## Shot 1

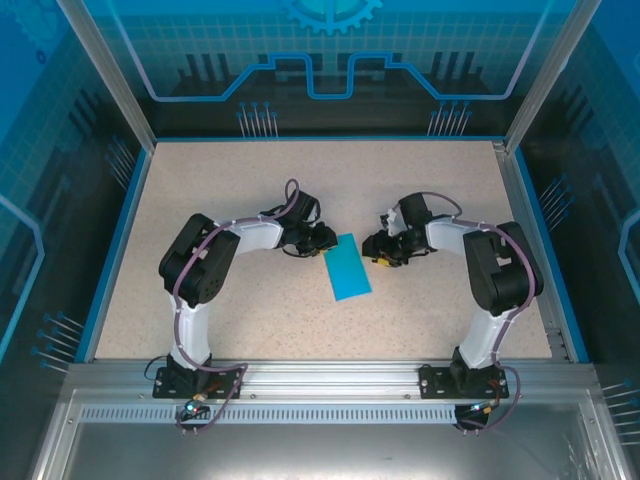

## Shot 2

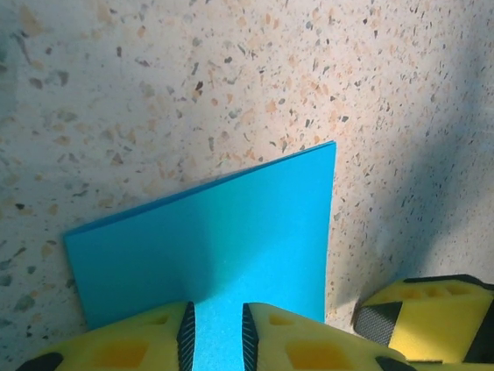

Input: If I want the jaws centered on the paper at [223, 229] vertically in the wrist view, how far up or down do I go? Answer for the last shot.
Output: 19 millimeters up
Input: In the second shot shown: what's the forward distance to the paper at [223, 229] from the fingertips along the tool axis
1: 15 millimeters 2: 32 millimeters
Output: 1
